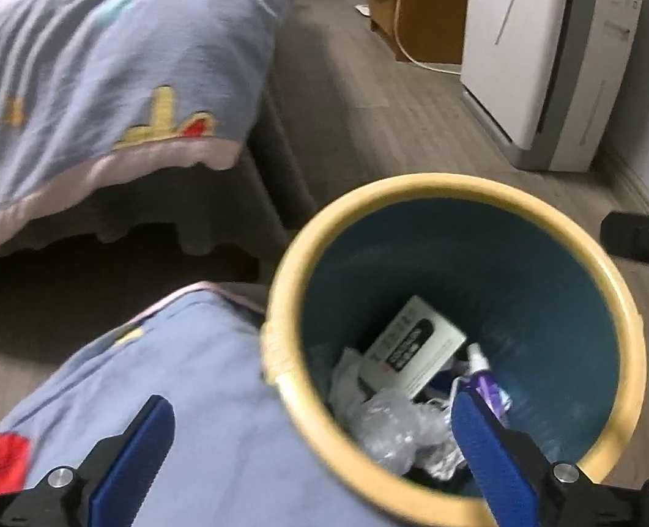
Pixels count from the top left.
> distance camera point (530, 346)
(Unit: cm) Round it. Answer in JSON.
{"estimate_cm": 33}
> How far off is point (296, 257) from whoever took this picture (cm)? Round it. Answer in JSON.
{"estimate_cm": 24}
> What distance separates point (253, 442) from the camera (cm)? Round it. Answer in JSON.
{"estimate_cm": 19}
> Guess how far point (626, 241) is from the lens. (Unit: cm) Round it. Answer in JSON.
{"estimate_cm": 11}
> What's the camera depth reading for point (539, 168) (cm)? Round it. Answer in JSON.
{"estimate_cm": 73}
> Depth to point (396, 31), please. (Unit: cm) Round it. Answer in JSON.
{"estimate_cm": 107}
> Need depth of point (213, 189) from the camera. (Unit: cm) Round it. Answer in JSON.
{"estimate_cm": 40}
